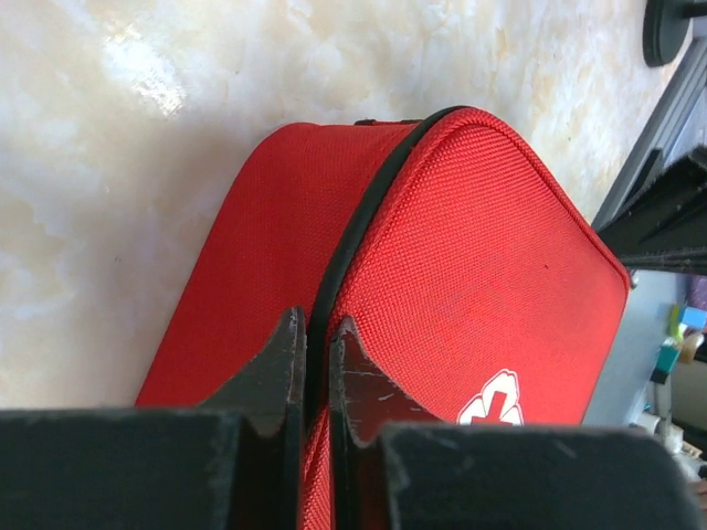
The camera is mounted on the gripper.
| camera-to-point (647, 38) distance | 21.1 inches |
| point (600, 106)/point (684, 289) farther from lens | point (684, 289) |
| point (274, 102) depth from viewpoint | 8.3 inches |
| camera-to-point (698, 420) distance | 162.3 inches |
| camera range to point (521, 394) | 9.2 inches |
